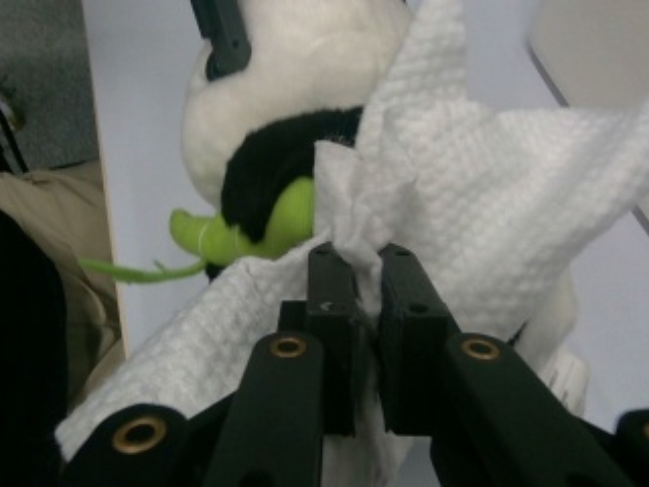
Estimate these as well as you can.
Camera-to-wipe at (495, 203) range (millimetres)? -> About 130 mm.
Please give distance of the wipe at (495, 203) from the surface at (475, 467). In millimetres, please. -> Looks like 88 mm.
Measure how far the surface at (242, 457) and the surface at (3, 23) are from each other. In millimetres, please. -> It comes to 1776 mm.
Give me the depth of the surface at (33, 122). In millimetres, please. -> I'd estimate 1168 mm.
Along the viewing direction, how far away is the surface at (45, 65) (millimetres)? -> It's about 1263 mm away.
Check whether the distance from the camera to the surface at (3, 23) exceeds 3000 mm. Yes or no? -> No
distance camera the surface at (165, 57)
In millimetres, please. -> 341 mm or so.
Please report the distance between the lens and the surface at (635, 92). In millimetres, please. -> 260 mm from the camera.
